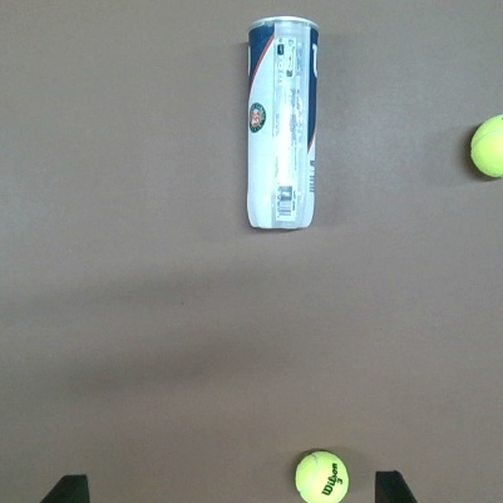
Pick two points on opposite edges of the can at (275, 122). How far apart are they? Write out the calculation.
Physical span ≈ 7.1 cm
Endpoints: (249, 122), (315, 123)
Apparent span = √((315 - 249)² + (123 - 122)²) = 66 px
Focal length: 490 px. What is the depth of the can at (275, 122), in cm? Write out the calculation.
Distance = focal length × physical span / apparent span = 490 × 7.1 / 66 = 52.7 cm
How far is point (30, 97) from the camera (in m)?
0.570
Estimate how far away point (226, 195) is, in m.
0.590
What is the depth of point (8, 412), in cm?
65.7
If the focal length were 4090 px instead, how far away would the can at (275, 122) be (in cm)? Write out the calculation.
Distance = focal length × physical span / apparent span = 4090 × 7.1 / 66 = 440.0 cm
